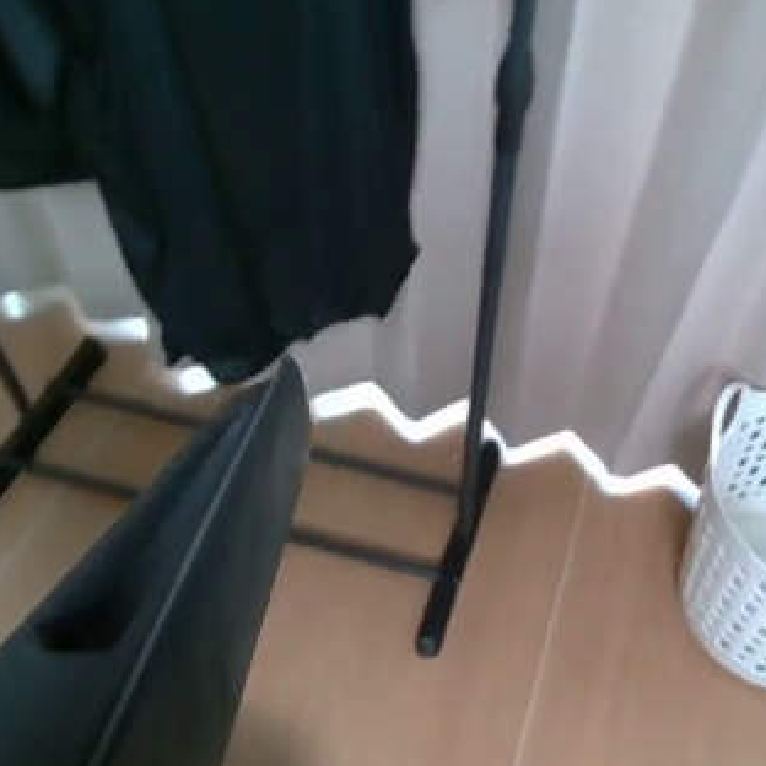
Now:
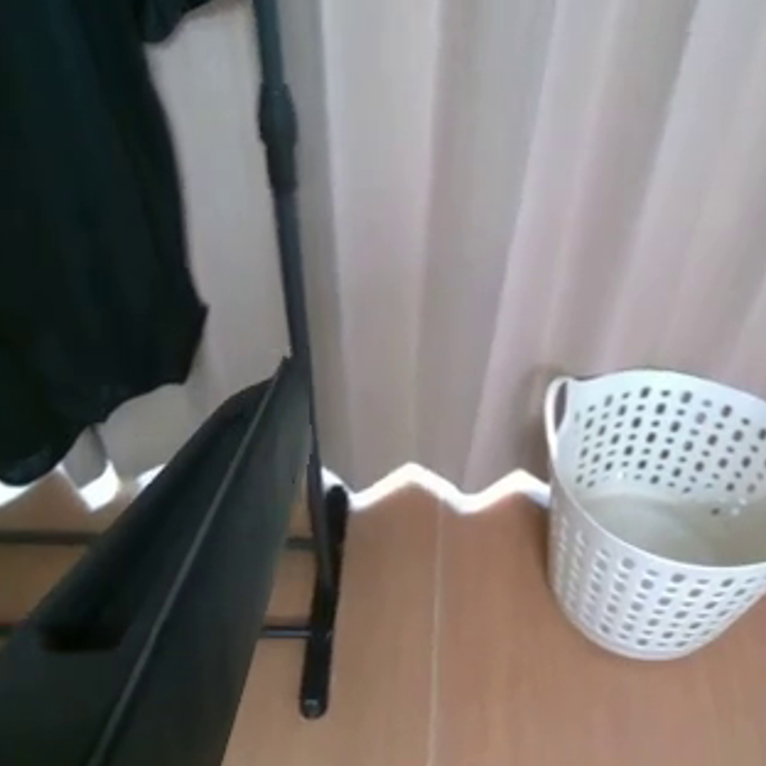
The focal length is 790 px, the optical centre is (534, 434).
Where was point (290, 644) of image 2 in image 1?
[418, 581]
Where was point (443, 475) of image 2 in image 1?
[595, 451]
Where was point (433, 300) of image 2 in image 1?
[627, 281]
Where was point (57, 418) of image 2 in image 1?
[270, 330]
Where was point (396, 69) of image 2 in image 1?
[644, 46]
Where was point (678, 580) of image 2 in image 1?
out of view
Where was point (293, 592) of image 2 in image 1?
[430, 534]
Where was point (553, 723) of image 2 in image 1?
[652, 721]
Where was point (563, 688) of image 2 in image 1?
[669, 690]
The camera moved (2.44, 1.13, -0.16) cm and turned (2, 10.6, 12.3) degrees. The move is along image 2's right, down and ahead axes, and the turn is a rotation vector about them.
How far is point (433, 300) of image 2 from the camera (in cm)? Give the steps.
Match in image 1: (627, 281)
Lens distortion: small
Without the rotation = (627, 281) rotated by (-2, -10.6, -12.3) degrees = (450, 309)
Parallax in x = 450 - 433 = 17 px
Pixels from centre = 450 - 534 = -84 px
Depth = (focal length × move right - pixels from centre × move ahead) / parallax = (790 × 2.44 - (-84) × (-0.16)) / 17 = (1927.6 - 13.44) / 17 = 1914.16 / 17 = 112.6 cm
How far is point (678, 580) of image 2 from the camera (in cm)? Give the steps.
Match in image 1: out of view, so can't triangulate
Depth ≈ 103.7 cm
